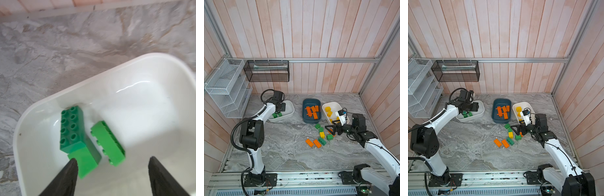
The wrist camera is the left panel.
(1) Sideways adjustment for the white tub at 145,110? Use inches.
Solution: Roughly 2.4 in to the right for the white tub at 145,110.
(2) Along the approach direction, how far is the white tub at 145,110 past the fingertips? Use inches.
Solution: Roughly 4.1 in.
